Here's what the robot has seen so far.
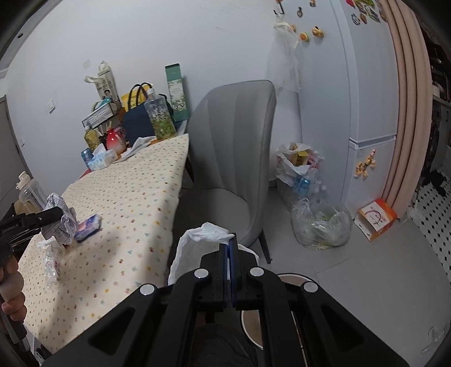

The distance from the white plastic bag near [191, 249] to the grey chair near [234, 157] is 24 inches.
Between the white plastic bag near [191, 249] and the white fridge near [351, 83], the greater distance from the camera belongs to the white fridge.
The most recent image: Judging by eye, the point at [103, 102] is 31 inches from the camera.
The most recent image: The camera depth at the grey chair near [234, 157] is 27 inches.
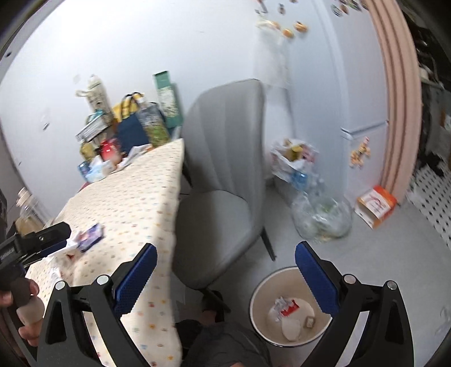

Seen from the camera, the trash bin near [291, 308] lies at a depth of 20 inches.
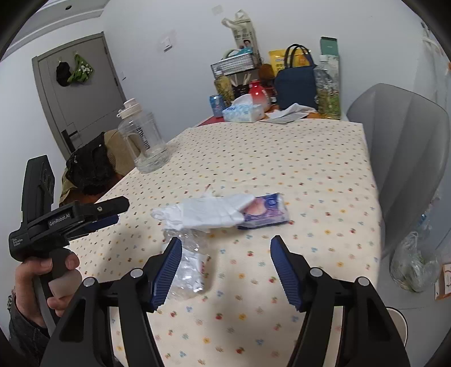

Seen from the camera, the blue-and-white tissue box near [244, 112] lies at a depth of 23 inches.
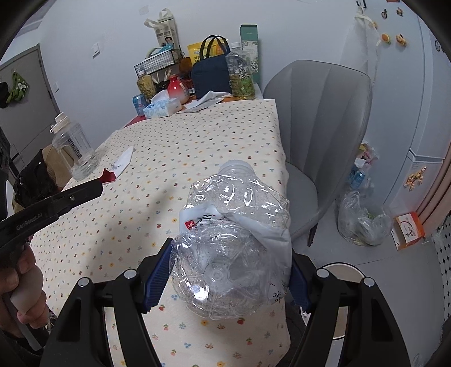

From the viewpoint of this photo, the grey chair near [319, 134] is 22 inches away.
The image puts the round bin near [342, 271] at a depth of 16 inches.
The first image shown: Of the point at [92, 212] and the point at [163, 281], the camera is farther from the point at [92, 212].
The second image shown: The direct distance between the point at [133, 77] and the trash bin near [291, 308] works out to 57 inches.
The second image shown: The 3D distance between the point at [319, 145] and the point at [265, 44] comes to 29 inches.
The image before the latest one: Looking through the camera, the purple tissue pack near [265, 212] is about 9 inches away.
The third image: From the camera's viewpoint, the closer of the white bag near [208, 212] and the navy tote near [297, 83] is the white bag.
